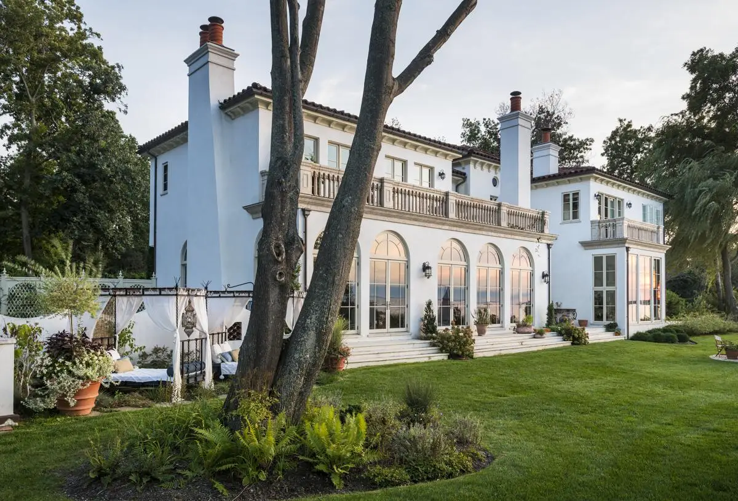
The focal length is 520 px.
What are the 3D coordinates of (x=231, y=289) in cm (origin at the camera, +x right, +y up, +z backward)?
(-375, -106, -1423)

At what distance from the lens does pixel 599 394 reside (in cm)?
1019

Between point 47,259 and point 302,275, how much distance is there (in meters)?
12.3

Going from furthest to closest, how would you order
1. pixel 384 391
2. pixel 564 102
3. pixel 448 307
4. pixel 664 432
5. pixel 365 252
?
pixel 564 102 > pixel 448 307 > pixel 365 252 > pixel 384 391 > pixel 664 432

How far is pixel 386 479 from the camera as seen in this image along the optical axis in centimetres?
527

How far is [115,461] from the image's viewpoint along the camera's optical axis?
5.29 meters

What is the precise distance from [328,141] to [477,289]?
7279 mm

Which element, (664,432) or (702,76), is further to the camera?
(702,76)

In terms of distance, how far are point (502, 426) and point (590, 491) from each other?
2612 mm

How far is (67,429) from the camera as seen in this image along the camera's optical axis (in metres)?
7.19

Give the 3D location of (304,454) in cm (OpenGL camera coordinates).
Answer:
(-69, -216, -552)

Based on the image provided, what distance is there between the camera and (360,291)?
1460 centimetres

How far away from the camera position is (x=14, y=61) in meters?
19.6

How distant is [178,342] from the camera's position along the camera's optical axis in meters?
9.09

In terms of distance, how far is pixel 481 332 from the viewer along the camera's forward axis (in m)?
17.5

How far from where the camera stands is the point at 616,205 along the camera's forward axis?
25.3 m

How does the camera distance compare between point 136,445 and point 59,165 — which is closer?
point 136,445

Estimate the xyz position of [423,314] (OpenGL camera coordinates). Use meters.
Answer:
(1.68, -1.97, -16.08)

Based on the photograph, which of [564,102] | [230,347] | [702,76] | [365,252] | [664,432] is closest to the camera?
[664,432]

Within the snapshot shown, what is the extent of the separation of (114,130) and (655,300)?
85.4ft

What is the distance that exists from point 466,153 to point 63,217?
16045 mm

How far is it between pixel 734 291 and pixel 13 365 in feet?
137

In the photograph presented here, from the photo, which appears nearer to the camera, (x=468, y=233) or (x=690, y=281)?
(x=468, y=233)
